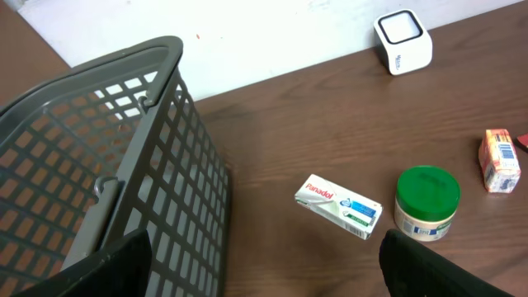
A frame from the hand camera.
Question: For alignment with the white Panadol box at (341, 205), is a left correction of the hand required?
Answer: No.

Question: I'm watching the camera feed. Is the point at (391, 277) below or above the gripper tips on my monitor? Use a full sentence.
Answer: The point at (391, 277) appears below the gripper tips in the photo.

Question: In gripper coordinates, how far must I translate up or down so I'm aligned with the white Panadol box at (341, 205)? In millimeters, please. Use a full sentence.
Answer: In the end effector's frame, the vertical correction needed to align with the white Panadol box at (341, 205) is 173 mm down.

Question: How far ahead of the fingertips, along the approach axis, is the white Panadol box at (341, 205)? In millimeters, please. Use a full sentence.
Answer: Ignoring sideways offset, the white Panadol box at (341, 205) is ahead of the fingertips along the tool axis by 241 mm.

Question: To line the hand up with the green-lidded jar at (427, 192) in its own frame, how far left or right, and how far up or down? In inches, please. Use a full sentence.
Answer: To center the green-lidded jar at (427, 192) on the tool axis, the gripper moves 7.4 in to the right and 4.3 in down.

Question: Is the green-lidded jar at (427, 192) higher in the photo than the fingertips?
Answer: Yes.

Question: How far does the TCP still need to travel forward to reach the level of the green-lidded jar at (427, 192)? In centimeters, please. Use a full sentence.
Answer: The forward distance from the fingertips along the approach axis to the green-lidded jar at (427, 192) is 18.4 cm.

